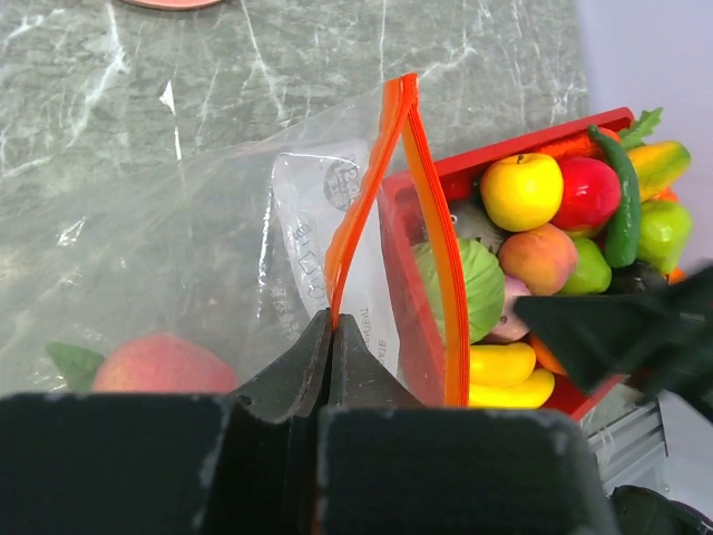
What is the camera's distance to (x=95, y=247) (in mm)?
302

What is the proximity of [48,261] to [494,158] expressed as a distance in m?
0.371

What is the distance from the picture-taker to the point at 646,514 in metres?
0.409

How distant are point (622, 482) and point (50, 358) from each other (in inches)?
27.72

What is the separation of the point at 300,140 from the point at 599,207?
1.011 feet

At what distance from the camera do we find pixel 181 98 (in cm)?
34.0

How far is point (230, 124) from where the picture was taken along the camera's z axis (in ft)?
1.180

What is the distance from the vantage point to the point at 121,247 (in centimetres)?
31.0

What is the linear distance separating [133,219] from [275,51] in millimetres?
195

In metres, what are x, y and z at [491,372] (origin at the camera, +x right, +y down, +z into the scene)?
(0.120, 0.089, 0.380)

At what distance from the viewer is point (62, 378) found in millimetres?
285

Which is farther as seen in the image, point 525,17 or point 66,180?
point 525,17

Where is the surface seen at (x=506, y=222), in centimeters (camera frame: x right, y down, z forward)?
(14.9, -4.7, 42.8)

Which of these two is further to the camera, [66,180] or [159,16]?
[159,16]

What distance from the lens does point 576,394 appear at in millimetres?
465

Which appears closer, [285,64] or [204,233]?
[204,233]

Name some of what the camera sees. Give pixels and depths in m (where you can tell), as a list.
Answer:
- orange-red zipper [429, 223]
- zip-top bag [201, 256]: 0.338 m

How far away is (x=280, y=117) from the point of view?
384mm
